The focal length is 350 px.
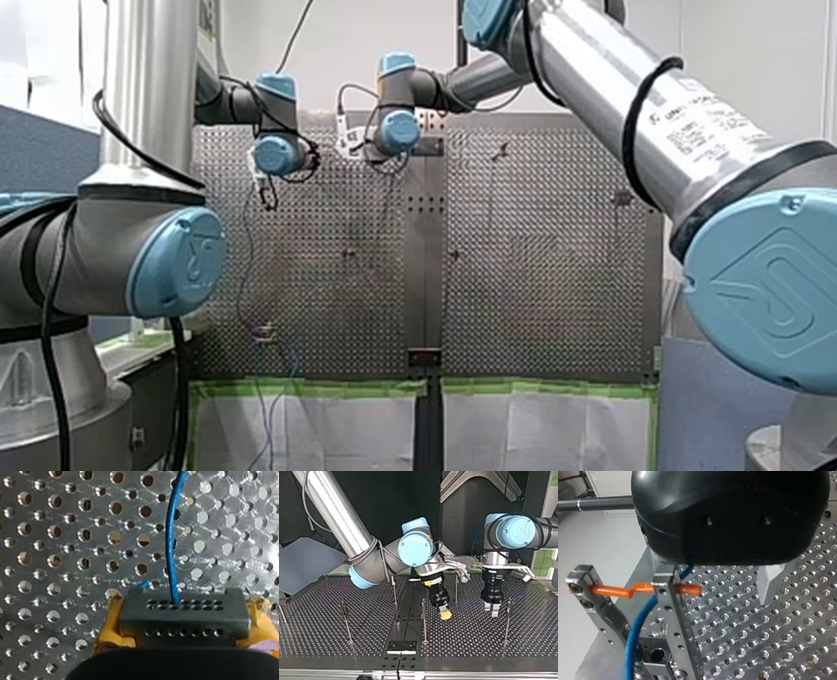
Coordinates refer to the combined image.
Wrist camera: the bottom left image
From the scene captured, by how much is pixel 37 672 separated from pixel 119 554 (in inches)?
4.40

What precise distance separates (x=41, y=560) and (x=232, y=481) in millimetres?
145

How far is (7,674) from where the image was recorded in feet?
0.920

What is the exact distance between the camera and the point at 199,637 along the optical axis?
0.118 meters

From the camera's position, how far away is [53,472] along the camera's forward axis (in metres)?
0.259

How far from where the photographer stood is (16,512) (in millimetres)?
264

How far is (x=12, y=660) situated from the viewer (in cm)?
27.9

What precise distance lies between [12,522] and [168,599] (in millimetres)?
173

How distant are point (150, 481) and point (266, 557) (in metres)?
0.098

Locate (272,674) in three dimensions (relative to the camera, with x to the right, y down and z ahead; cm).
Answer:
(3.1, 2.3, 7.9)

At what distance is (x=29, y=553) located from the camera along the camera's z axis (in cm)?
26.6

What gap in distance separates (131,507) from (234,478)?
0.244 feet

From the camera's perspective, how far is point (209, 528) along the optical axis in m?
0.248

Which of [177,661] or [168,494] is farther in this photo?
[168,494]

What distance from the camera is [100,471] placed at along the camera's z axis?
0.254 m

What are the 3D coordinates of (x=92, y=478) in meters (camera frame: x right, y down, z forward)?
(-0.031, -0.066, 0.254)

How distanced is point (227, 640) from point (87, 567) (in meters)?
0.166

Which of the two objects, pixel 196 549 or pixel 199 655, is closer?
pixel 199 655

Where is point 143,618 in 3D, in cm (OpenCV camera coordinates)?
(0.1, 1.4, 11.9)

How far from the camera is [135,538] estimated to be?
0.255 m

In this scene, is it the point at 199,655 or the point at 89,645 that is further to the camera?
the point at 89,645
